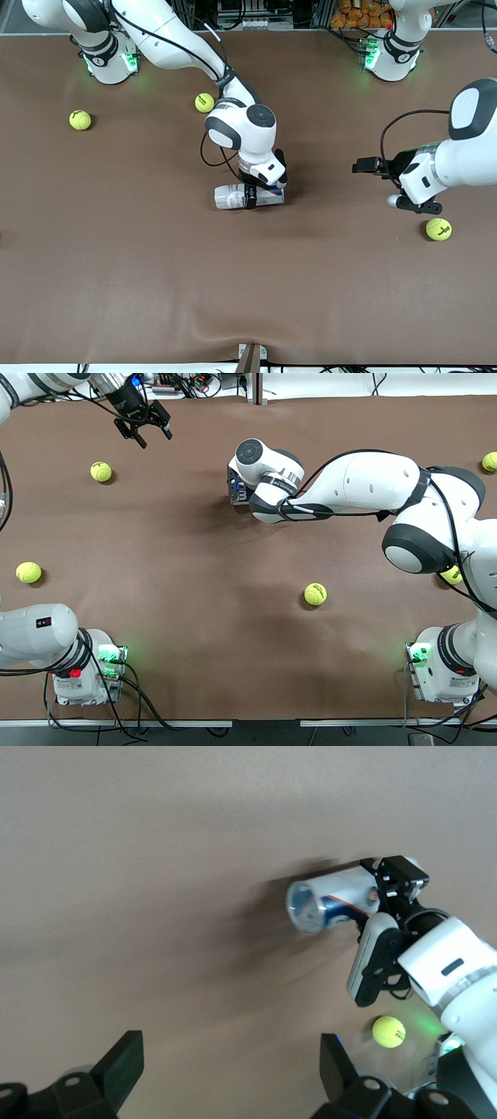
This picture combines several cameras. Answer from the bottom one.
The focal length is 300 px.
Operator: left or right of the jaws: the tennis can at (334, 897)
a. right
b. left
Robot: a
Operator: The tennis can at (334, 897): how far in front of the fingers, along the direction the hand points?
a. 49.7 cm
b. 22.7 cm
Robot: b
